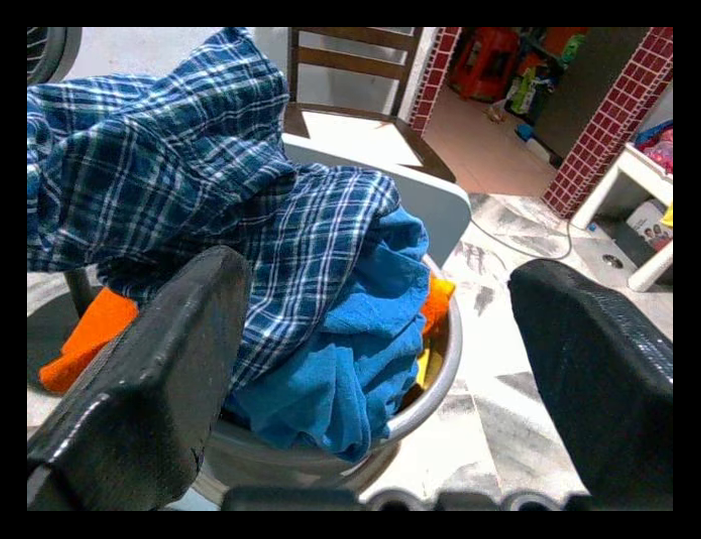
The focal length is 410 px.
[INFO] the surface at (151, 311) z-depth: 0.069 meters
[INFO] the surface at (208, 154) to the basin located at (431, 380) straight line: 0.270 meters
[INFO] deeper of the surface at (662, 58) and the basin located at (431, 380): the surface at (662, 58)
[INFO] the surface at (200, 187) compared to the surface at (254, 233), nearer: the surface at (200, 187)
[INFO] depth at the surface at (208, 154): 0.232 meters
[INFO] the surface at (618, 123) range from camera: 1.621 meters
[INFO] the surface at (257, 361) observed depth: 0.239 meters
